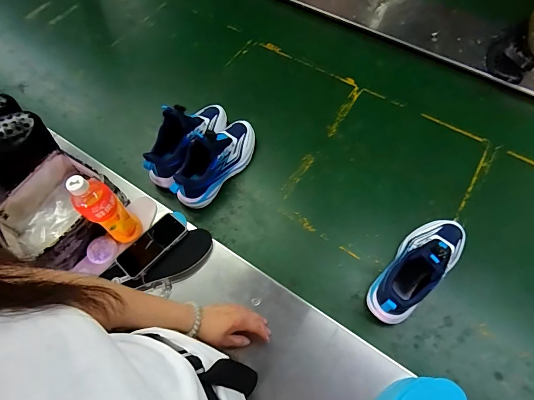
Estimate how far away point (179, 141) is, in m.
0.76
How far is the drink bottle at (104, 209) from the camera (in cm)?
64.1
